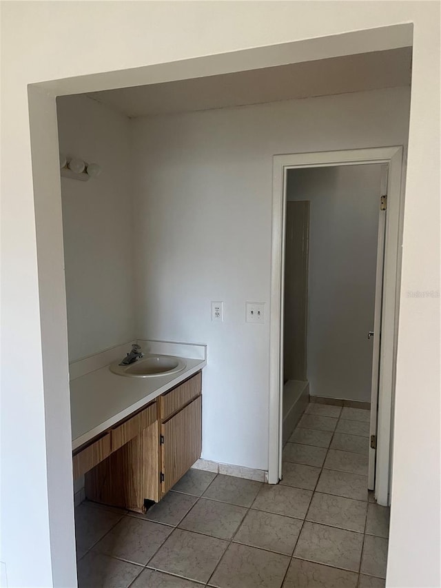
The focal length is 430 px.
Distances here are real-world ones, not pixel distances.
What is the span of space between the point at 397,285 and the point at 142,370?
167 cm

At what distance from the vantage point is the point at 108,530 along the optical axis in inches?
92.8

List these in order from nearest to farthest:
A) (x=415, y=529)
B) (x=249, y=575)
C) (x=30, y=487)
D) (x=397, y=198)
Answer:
(x=415, y=529) < (x=30, y=487) < (x=249, y=575) < (x=397, y=198)

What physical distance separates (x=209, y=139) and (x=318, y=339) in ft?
7.60

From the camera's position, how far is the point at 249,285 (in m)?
2.76

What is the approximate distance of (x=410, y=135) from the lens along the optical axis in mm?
1005

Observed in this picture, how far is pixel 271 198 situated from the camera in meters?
2.64

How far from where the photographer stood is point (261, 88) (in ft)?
7.75

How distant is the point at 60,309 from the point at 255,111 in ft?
5.87

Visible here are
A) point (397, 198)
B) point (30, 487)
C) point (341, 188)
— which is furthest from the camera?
point (341, 188)

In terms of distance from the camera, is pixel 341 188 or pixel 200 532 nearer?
pixel 200 532

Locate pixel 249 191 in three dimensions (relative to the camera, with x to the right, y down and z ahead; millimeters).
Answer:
(184, -640, 2693)

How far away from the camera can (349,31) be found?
1.04m

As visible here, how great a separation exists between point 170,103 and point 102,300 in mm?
1287

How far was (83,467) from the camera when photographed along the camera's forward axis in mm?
1847

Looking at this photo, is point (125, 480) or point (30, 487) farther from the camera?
point (125, 480)

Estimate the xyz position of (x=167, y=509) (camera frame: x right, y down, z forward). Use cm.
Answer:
(-32, 129, 257)

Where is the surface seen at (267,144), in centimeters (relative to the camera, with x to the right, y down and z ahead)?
(28, -91, 263)

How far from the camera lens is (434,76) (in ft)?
3.20

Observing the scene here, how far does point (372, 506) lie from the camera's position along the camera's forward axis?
260 centimetres

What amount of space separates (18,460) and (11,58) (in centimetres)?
137

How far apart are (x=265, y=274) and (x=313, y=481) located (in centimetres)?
142

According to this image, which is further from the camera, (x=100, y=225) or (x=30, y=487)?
(x=100, y=225)
